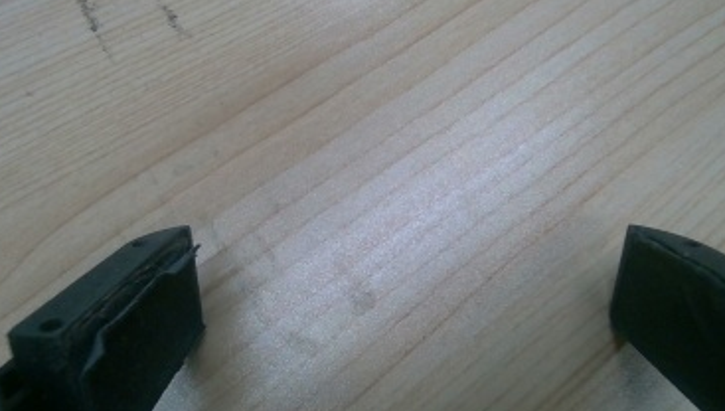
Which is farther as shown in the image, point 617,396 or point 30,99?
point 30,99

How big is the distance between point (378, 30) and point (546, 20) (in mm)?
51

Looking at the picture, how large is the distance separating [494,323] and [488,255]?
1.6cm

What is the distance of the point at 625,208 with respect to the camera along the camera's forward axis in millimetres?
109

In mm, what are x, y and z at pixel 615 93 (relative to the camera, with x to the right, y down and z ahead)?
(71, -31, 121)

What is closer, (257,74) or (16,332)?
(16,332)

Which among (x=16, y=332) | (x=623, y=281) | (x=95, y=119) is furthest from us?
(x=95, y=119)

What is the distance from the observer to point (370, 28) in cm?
12.9

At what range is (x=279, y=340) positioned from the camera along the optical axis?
0.314 ft

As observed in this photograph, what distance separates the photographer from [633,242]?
0.080 meters

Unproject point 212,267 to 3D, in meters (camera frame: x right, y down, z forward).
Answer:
(-0.036, 0.015, 0.102)

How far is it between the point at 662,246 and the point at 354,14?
0.102 meters

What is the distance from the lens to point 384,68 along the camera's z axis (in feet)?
0.404

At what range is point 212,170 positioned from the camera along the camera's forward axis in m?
0.111

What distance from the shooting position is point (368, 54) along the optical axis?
0.410 feet

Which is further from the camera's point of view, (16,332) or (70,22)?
(70,22)

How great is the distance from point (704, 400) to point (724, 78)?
0.327ft

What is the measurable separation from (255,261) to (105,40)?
8.5 cm

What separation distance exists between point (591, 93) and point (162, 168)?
0.119m

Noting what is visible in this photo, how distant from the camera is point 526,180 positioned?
0.111 m

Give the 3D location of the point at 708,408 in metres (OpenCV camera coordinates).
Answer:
(0.055, 0.033, 0.068)

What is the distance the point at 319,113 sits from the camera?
0.118m

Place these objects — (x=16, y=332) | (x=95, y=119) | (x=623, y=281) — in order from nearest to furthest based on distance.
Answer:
1. (x=16, y=332)
2. (x=623, y=281)
3. (x=95, y=119)
